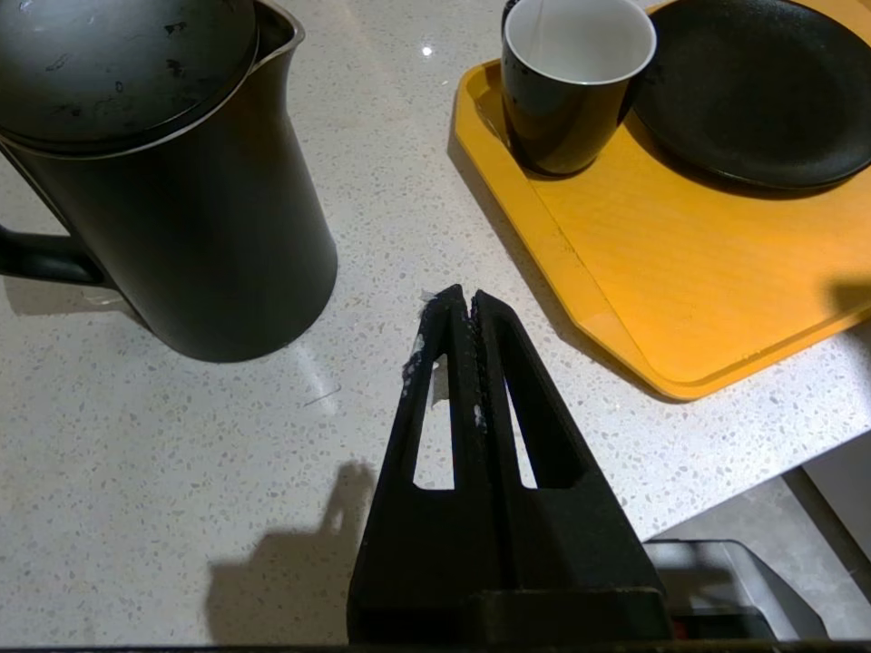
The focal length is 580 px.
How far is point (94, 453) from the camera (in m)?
0.347
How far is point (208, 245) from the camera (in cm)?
27.6
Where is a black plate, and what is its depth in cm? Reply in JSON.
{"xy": [765, 98], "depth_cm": 44.1}
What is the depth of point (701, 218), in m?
0.408
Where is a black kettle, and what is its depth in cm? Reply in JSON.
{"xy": [120, 92], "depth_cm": 22.0}
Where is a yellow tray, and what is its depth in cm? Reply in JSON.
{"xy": [709, 275], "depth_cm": 38.8}
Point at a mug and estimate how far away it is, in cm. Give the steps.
Pixel: (576, 42)
Opposite edges: (503, 87), (629, 87)
Apparent size = 629 - 503 = 126 px
Physical size ~ 7.8 cm
Distance from the camera = focal length * physical size / apparent size = 580 * 7.8 / 126 = 35.9 cm
